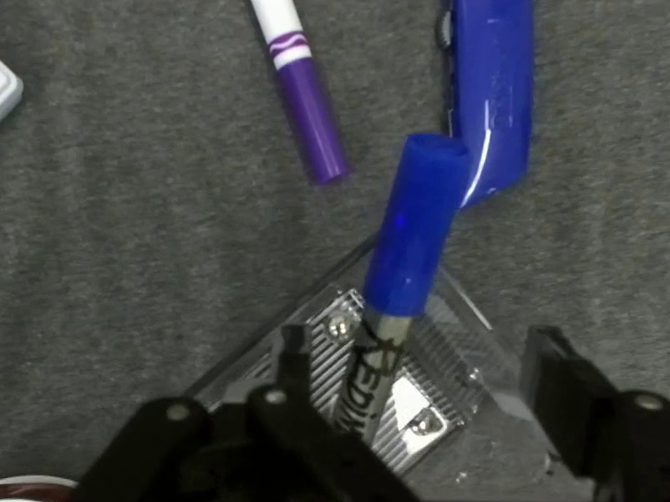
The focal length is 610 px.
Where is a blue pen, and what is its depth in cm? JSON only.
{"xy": [433, 164], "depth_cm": 13.6}
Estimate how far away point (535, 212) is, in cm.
25.0
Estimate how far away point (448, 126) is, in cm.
24.2
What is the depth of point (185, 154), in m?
0.235
